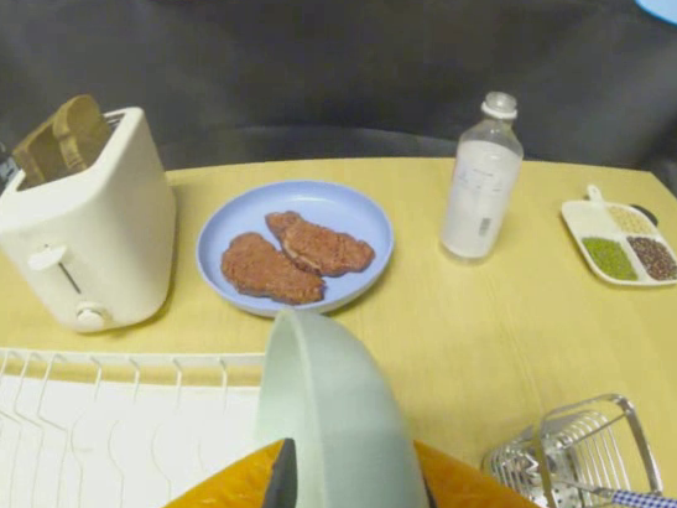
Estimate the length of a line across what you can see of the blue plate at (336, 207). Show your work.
Physical span ≈ 20.7 cm
Edges: (197, 256), (392, 238)
Span in pixels = √((392 - 197)² + (256 - 238)²) = 196 px
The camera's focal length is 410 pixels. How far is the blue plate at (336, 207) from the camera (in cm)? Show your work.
Distance from the camera = focal length · physical span / span in pixels = 410 · 20.7 / 196 = 43.3 cm
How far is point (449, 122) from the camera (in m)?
0.640
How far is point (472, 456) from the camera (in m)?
0.279
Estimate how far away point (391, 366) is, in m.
0.337
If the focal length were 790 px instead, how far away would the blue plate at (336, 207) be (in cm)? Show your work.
Distance from the camera = focal length · physical span / span in pixels = 790 · 20.7 / 196 = 83.4 cm
